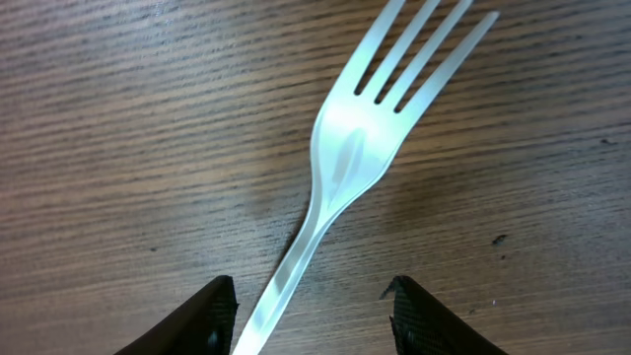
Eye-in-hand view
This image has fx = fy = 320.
Along the gripper's pointing direction, how far is the fingertip plane from the pale fork? Answer: I'd say 2.0 cm.
The pale fork, left of the hand or right of it? Answer: My answer: right.
For the tool to point directly at the pale fork, does it move up or down in the camera picture? Answer: The answer is up.
